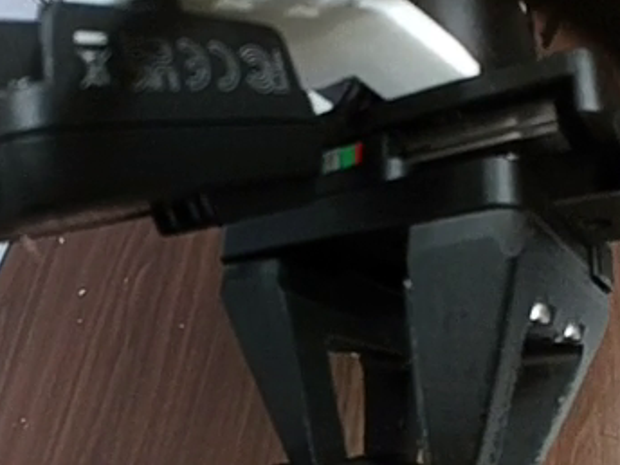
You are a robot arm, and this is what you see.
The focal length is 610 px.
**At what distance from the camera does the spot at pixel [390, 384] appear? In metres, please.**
0.149 metres

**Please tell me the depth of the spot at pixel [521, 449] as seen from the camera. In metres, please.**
0.119 metres

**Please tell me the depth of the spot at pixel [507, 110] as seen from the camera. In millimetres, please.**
101 millimetres

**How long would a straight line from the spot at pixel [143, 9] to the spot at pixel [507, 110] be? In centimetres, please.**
6.6 centimetres

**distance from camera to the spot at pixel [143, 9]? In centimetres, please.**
6.2 centimetres

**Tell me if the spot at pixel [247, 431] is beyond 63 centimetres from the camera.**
no

